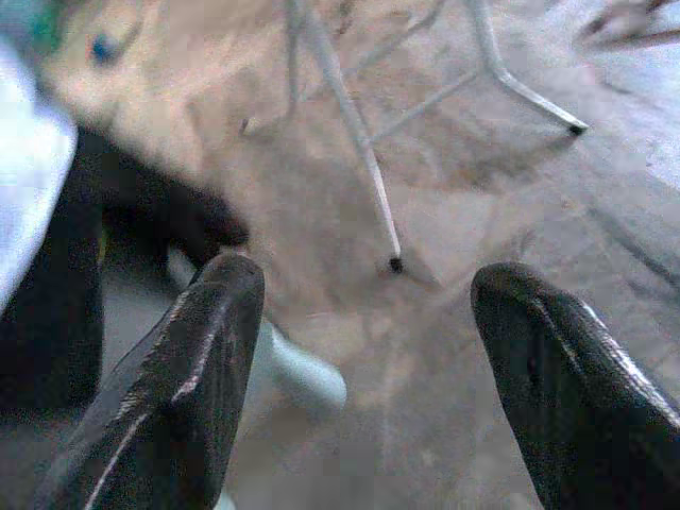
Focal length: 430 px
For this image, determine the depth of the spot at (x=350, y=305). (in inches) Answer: 32.3 inches
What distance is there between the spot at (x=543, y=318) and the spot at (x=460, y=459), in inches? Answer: 26.7 inches
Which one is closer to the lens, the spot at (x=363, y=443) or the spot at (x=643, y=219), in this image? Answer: The spot at (x=363, y=443)
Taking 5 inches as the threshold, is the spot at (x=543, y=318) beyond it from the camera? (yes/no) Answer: No
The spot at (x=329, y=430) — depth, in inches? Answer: 28.1 inches
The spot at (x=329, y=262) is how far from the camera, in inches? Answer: 34.3 inches
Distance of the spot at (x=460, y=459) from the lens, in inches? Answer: 25.8 inches
